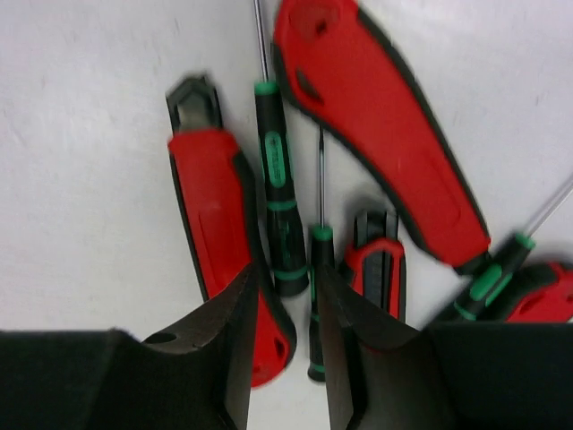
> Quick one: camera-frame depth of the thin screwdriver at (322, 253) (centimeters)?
Approximately 16.4 cm.
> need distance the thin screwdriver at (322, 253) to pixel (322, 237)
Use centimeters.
Approximately 0.8 cm.
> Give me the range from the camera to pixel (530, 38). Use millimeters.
Approximately 133 mm.
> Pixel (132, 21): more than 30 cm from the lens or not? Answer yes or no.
No.
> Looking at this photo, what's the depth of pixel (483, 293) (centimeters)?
Approximately 18.0 cm.
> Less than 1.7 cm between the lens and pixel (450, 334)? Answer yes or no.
No.
